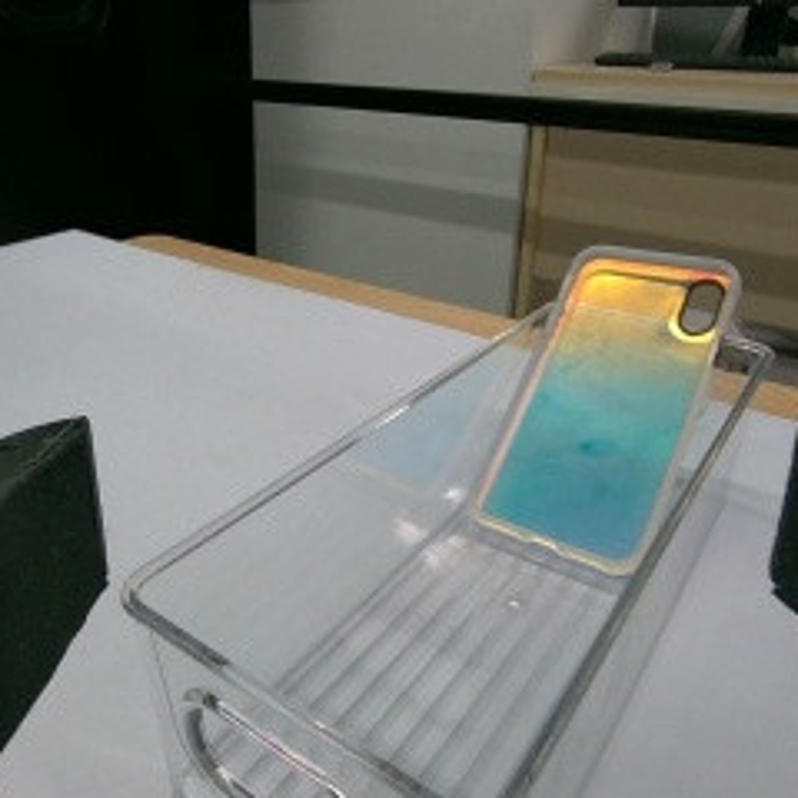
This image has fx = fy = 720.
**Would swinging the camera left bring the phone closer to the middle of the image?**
no

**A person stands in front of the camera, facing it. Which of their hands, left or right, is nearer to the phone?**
left

